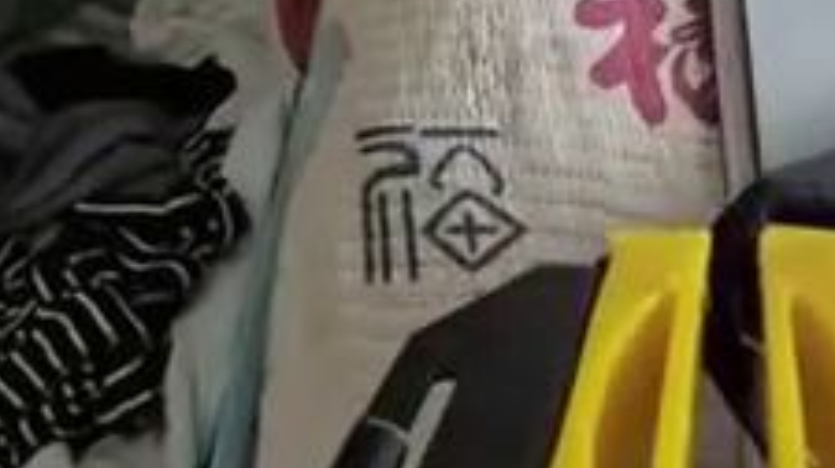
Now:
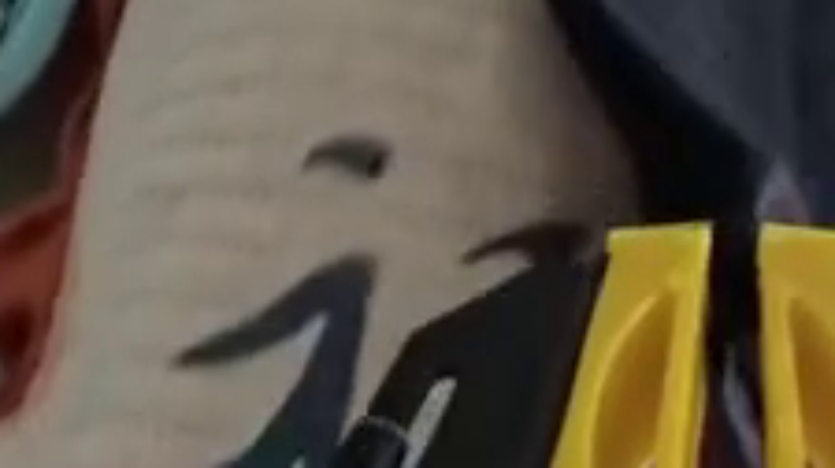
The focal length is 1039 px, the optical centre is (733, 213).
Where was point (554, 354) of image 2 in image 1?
on the gripper
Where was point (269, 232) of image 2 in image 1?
out of view
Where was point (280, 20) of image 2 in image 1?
out of view
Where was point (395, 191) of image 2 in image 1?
out of view
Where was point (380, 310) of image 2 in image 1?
out of view
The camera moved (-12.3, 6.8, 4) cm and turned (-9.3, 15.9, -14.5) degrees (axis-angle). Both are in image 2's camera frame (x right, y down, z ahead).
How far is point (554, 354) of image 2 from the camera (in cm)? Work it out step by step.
Same point in image 1: it moves with the camera, so can't triangulate
Estimated depth ~ 9.9 cm
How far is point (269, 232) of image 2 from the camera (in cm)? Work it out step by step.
Same point in image 1: out of view, so can't triangulate
Estimated depth ~ 19.9 cm
